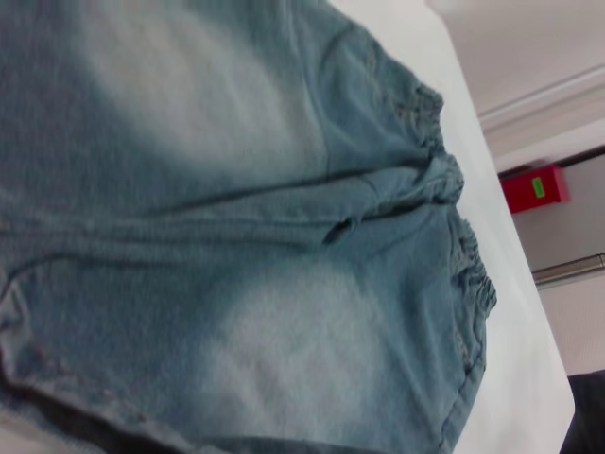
Q1. What's the camera's distance to the red box at pixel column 534, row 187? A rough figure will do.
A1. 2352 mm or so.

Q2. Can you tell how far point column 397, row 232 is from the camera? A rough figure will do.
A2. Roughly 397 mm from the viewpoint.

Q3. Of point column 534, row 203 and point column 507, row 89, which has the smaller depth?
A3. Should be point column 507, row 89.

Q4. How far away from the viewer does point column 172, row 267 sit? A rough figure will do.
A4. Maybe 233 mm.

Q5. Camera distance of point column 49, row 198? A rough figure will do.
A5. The camera is 200 mm from point column 49, row 198.

Q6. Ranking point column 290, row 422 and point column 532, row 180 by distance from the camera, which comes out farther?
A6. That's point column 532, row 180.

